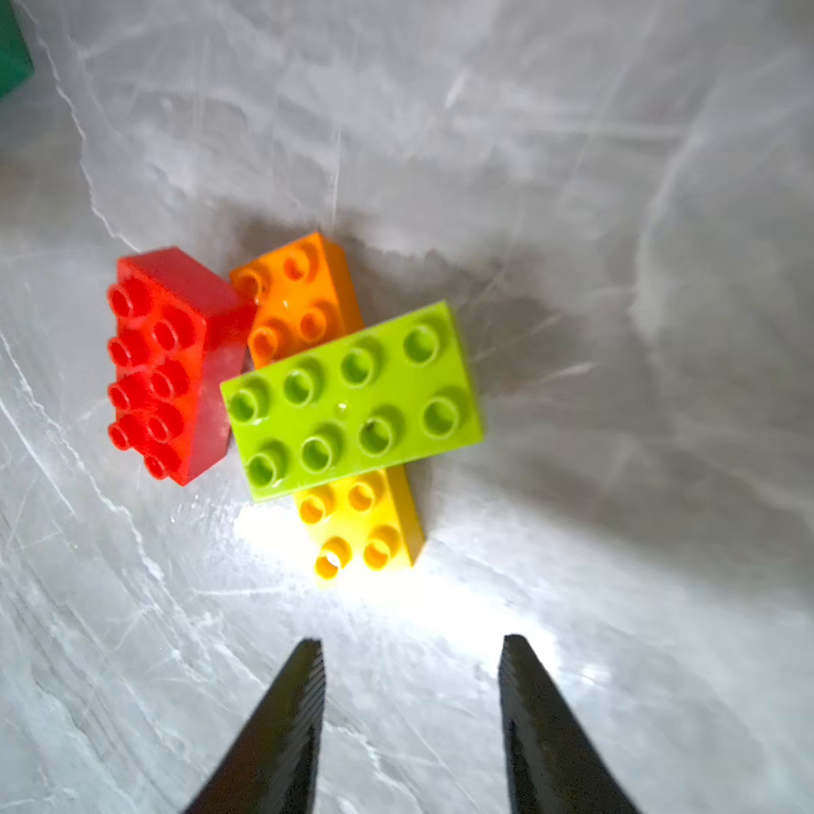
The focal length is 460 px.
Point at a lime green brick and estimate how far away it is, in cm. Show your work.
Pixel: (368, 402)
Endpoints: (236, 437), (467, 369)
Size in pixels = √((467 - 236)² + (437 - 369)²) = 241 px
Real size ≈ 6.4 cm
Distance from the camera = focal length × real size / size in pixels = 460 × 6.4 / 241 = 12.2 cm
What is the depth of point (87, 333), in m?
0.180
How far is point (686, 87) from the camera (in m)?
0.122
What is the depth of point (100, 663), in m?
0.195
